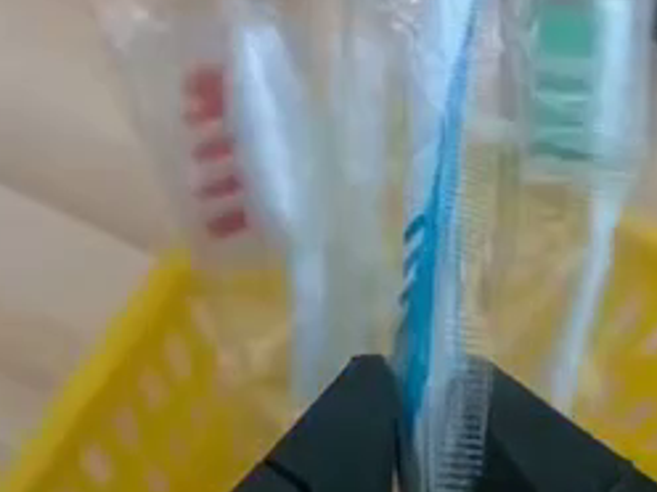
- far object the spot at pixel (22,400) vs the toothbrush at (446,78): spot at pixel (22,400)
- less depth (the spot at pixel (54,236) vs the spot at pixel (374,276)): spot at pixel (374,276)
- the spot at pixel (499,212) range from camera (mm): 119
- the spot at pixel (409,194) depth value (mm): 118
- the spot at pixel (374,265) range from camera (mm): 116
